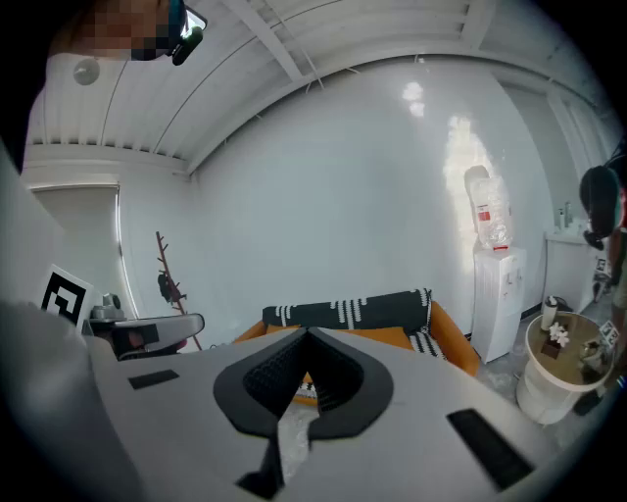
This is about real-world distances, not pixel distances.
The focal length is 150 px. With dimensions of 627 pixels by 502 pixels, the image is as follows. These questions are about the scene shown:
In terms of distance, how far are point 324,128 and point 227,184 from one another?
3.705ft

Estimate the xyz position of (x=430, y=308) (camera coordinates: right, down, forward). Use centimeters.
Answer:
(82.2, 37.0, 82.6)

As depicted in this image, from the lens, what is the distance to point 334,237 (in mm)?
1098

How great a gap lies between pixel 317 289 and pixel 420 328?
837 mm

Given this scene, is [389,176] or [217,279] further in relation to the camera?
[217,279]

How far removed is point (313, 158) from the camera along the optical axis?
1.058 meters

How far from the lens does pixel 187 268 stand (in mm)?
1397

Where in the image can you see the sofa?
(454, 338)

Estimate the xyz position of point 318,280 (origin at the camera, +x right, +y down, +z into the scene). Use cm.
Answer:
(6.0, 21.3, 118.9)

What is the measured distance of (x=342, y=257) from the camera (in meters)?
1.099

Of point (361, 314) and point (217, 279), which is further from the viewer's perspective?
point (217, 279)

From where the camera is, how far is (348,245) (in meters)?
1.072

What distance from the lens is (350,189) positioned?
100.7 centimetres

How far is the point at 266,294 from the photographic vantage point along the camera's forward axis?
4.578 feet

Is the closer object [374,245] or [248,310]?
[374,245]

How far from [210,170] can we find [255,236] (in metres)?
1.146

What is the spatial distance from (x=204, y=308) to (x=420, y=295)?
7.045 ft

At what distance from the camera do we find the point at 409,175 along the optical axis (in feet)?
2.774
